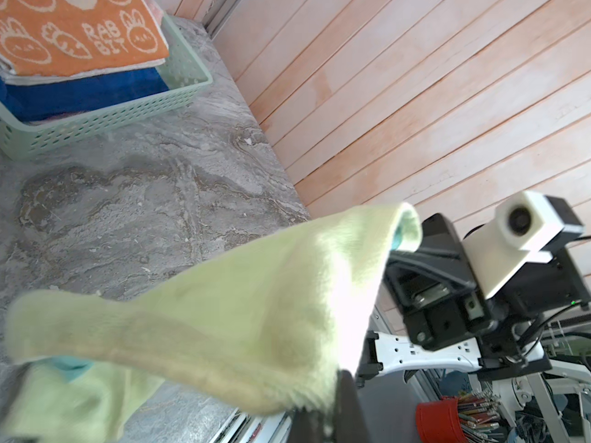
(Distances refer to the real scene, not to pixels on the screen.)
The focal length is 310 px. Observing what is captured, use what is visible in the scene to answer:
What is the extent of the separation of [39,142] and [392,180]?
64.6cm

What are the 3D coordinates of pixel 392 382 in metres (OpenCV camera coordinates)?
(0.249, 0.382, 0.767)

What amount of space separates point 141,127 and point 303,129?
0.392 metres

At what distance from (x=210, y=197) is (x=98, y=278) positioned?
22.5 centimetres

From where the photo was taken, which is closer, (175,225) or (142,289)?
(142,289)

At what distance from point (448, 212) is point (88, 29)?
0.753m

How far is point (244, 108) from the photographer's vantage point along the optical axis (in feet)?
2.569

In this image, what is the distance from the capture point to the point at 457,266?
0.234m

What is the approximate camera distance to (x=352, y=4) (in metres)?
0.659

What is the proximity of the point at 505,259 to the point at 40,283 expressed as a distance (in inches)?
19.13

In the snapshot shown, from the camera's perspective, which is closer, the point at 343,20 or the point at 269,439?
the point at 269,439

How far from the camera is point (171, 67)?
0.619 m

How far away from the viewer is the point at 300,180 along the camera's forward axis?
0.872 meters

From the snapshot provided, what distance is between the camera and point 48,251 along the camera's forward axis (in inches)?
16.04

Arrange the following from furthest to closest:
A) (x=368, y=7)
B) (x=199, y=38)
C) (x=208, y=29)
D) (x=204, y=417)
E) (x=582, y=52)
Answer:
1. (x=208, y=29)
2. (x=199, y=38)
3. (x=368, y=7)
4. (x=582, y=52)
5. (x=204, y=417)

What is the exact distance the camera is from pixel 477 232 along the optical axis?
0.836 feet

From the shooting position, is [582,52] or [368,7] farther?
[368,7]

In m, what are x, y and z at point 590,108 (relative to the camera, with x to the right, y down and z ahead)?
(0.551, -0.197, 0.511)

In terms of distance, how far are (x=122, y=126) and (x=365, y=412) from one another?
701mm

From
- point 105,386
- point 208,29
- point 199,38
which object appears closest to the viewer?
point 105,386

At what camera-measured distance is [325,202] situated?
85.6cm

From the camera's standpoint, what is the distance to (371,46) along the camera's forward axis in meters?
0.669

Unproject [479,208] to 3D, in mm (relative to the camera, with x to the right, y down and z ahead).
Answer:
(425, -27, 664)
